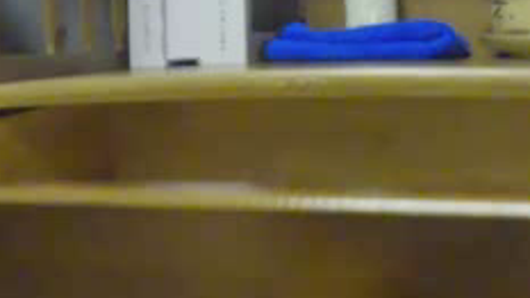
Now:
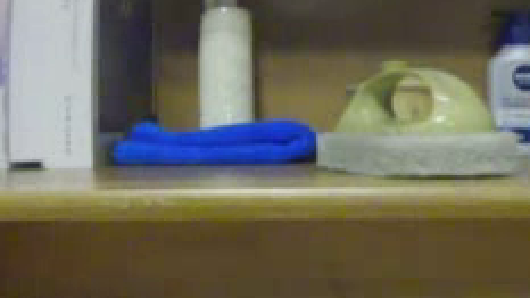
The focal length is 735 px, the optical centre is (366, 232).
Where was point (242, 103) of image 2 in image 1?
[386, 6]
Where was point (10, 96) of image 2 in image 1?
[167, 1]
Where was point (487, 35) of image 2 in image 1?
out of view
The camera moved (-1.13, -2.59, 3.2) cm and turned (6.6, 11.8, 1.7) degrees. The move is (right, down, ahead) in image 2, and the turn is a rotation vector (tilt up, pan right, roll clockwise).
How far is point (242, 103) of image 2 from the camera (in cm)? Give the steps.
Match in image 1: (386, 6)
Lens distortion: too large to triangulate
Depth ~ 57.9 cm
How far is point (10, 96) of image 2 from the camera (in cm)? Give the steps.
Match in image 1: (167, 1)
Lens distortion: too large to triangulate
Depth ~ 46.6 cm
